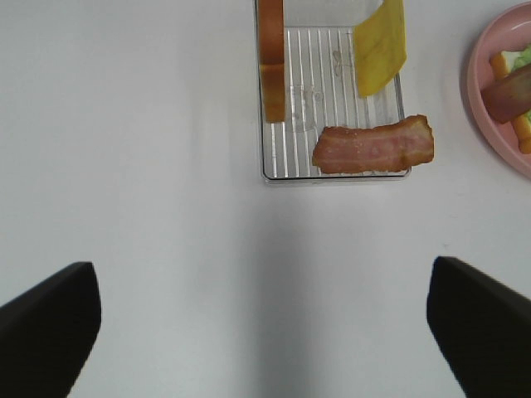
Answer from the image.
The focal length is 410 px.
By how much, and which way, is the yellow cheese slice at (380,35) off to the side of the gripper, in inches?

4.7in right

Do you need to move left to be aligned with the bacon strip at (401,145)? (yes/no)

no

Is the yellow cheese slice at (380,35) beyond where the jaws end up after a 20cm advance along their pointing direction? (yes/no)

yes

